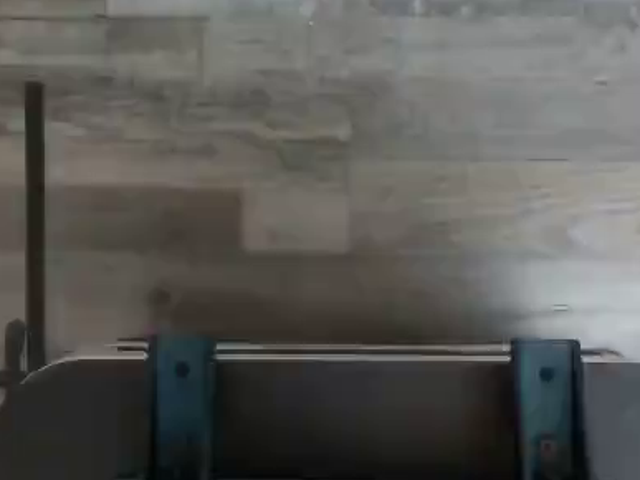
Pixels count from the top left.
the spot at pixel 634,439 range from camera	66.4 cm
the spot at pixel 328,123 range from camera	98.6 cm
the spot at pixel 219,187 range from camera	98.8 cm
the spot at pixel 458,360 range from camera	66.7 cm
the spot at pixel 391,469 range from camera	66.8 cm
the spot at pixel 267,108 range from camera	98.6 cm
